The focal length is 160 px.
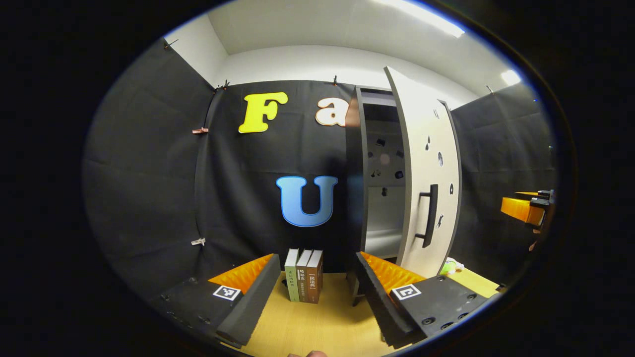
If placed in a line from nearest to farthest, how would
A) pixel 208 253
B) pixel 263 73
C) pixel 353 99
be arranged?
pixel 353 99, pixel 208 253, pixel 263 73

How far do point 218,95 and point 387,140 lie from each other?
3.655ft

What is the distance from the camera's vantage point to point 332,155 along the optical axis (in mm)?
851

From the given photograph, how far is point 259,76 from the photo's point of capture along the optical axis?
86.3 centimetres

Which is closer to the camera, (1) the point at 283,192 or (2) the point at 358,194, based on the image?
(2) the point at 358,194

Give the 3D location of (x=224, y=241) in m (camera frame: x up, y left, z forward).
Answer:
(-0.386, 0.508, 0.713)

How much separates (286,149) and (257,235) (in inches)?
21.86

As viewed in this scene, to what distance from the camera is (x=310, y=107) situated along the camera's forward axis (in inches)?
34.26

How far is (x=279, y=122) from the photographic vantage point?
0.84m

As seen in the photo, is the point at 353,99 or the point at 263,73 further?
the point at 263,73

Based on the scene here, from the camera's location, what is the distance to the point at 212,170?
2.404ft

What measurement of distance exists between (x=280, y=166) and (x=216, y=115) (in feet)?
1.86

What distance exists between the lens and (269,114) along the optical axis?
83.4cm

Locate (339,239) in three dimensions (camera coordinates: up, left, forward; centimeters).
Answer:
(-37.1, -12.4, 82.1)

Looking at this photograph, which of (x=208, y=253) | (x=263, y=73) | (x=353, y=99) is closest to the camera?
(x=353, y=99)

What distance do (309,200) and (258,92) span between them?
84.1cm

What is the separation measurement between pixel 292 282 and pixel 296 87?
3.933 ft

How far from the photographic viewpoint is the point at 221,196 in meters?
0.74

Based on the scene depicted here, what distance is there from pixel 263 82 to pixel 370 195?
105.4 centimetres

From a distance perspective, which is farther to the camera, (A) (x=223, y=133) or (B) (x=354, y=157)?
(A) (x=223, y=133)

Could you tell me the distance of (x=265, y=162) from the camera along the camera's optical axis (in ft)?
2.66

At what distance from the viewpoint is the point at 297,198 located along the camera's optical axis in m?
0.83

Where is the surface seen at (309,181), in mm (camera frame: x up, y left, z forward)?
(-8, 37, 842)
